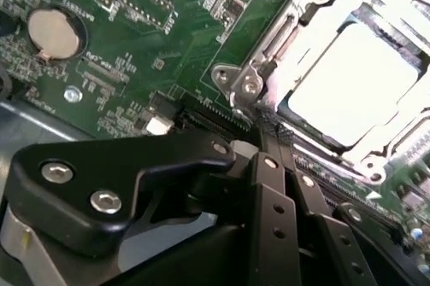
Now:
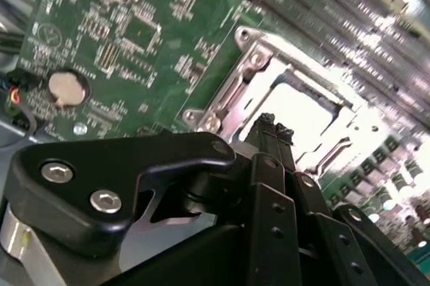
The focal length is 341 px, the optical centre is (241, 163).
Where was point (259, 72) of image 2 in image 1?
[323, 8]
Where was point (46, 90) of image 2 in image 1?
[26, 39]
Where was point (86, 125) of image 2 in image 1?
[81, 90]
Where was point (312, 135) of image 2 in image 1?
[386, 101]
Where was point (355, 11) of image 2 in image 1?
out of view
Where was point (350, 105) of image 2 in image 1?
out of view
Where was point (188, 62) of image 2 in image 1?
out of view
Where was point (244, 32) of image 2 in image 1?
out of view
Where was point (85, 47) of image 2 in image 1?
out of view
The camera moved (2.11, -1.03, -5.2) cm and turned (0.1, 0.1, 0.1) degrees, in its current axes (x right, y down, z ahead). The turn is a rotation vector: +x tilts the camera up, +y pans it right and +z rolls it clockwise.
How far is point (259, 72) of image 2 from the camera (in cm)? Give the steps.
In image 1: (323, 8)
Lens distortion: small
Corrected for the turn = (323, 8) rotated by (-0.1, -0.1, -0.1) degrees = (322, 9)
Parallax in x = 322 - 259 = 63 px
Pixels from centre = 322 - 241 = 81 px
Depth = (focal length * move right - pixels from centre * move ahead) / parallax = (341 * 2.11 - 81 * (-5.2)) / 63 = (719.51 - (-421.2)) / 63 = 1140.71 / 63 = 18.1 cm
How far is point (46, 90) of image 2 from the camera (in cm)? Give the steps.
In image 1: (26, 39)
Lens distortion: small
Corrected for the turn = (26, 39) rotated by (-0.1, -0.1, -0.1) degrees = (25, 40)
Parallax in y = 40 - 90 = -50 px
Pixels from centre = 40 - 163 = -123 px
Depth = (focal length * move down - pixels from centre * move ahead) / parallax = (341 * (-1.03) - (-123) * (-5.2)) / (-50) = (-351.23 - 639.6) / (-50) = -990.83 / (-50) = 19.8 cm
